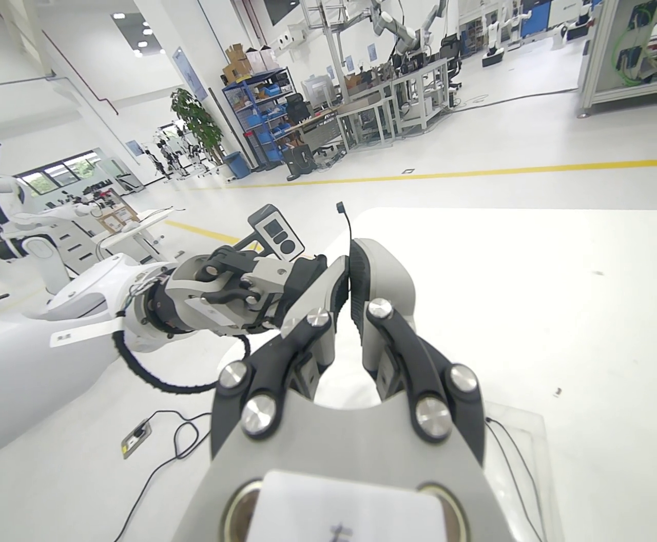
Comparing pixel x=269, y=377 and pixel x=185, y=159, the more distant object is pixel x=185, y=159.
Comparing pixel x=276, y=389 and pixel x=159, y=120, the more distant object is pixel x=159, y=120.
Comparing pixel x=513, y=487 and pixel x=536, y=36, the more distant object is pixel x=536, y=36.
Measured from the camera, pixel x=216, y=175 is 18.5 ft away.
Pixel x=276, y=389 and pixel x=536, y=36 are 23.8 ft apart.
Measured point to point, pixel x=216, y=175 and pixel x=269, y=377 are 22.1 ft apart.
